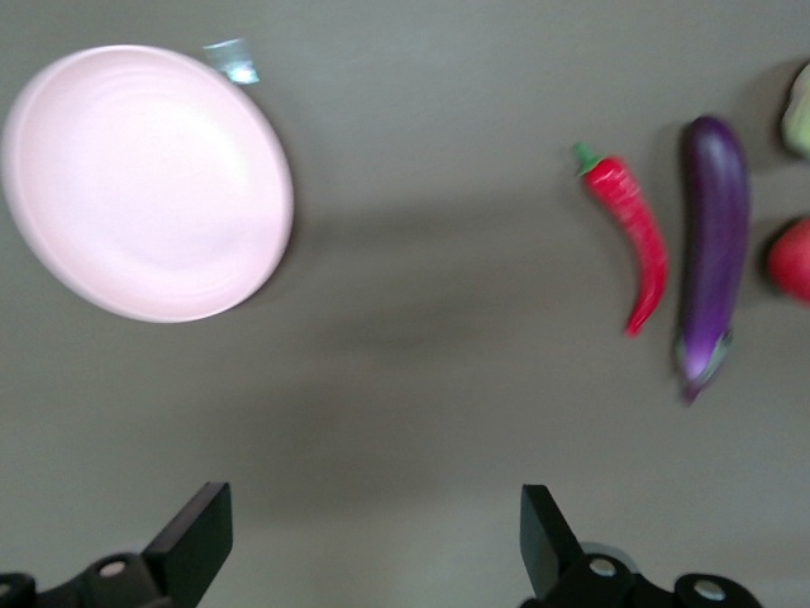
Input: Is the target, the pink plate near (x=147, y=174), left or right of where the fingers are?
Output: Left!
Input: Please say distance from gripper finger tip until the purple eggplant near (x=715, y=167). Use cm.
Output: Looks like 35.0 centimeters.
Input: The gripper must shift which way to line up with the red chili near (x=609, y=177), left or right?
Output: It's right for the red chili near (x=609, y=177).
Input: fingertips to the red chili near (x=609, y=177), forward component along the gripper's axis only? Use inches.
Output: The red chili near (x=609, y=177) is 8.8 inches ahead.
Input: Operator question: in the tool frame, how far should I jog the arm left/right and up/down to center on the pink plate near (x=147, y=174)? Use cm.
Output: Go 18.8 centimeters left and 14.6 centimeters up.
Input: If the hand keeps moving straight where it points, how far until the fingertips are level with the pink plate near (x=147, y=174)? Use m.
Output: 0.218 meters from the fingertips.
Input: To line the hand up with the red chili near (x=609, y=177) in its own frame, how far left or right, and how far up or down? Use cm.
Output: You'd move 16.4 centimeters right and 14.4 centimeters up.
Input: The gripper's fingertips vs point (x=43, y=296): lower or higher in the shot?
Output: The gripper's fingertips are lower in the shot.
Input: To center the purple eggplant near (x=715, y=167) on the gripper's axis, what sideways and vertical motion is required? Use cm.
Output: Go 23.7 centimeters right and 14.9 centimeters up.
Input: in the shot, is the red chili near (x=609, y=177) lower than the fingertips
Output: No.
